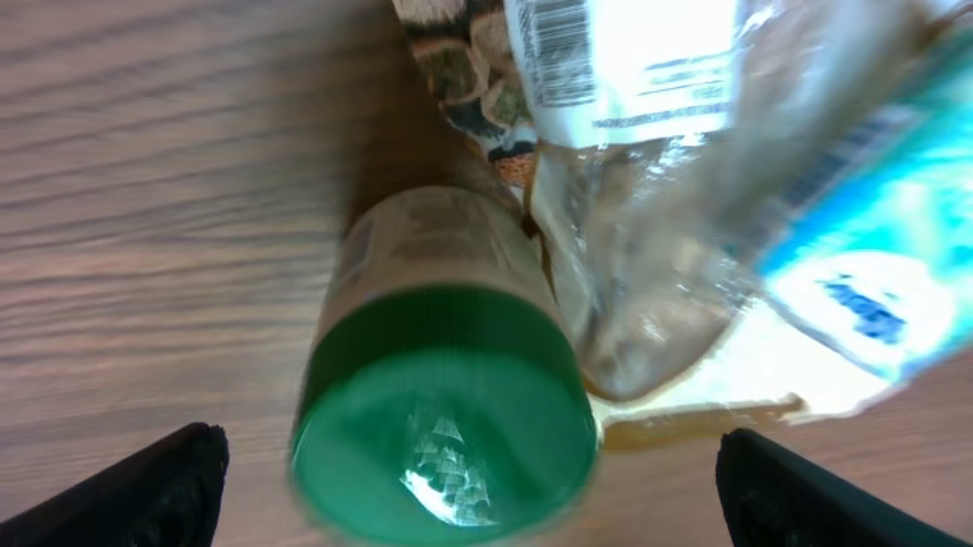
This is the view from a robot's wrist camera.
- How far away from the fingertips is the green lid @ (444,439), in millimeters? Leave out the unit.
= 7
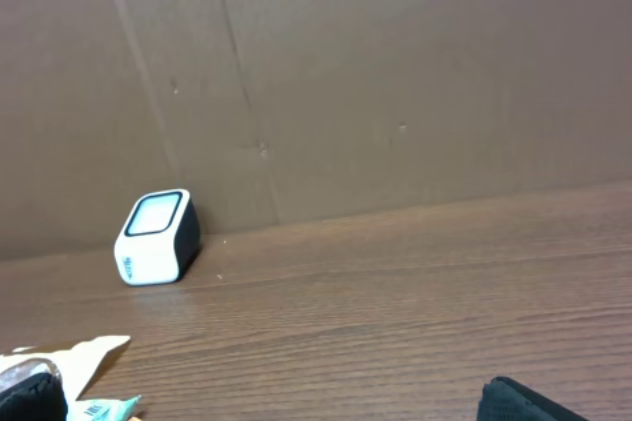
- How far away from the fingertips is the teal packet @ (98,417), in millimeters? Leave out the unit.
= 301
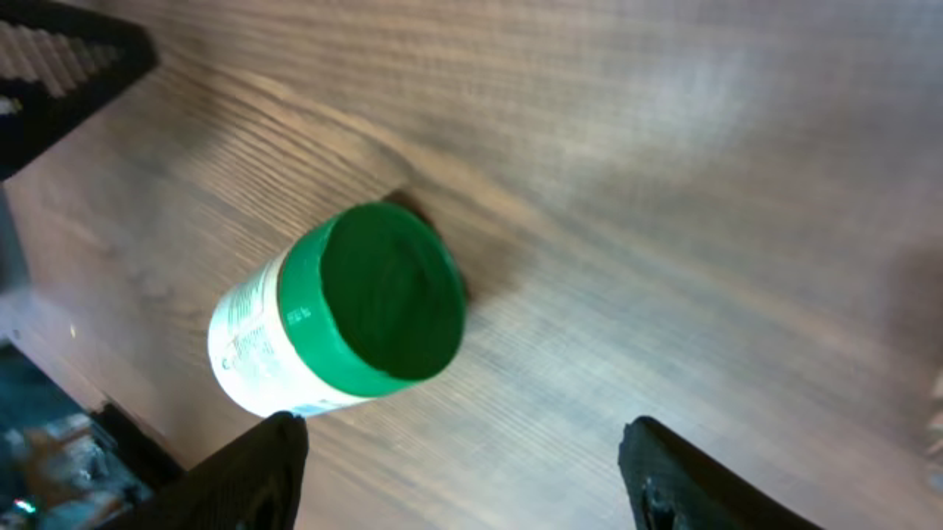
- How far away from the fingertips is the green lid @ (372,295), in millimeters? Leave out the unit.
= 76
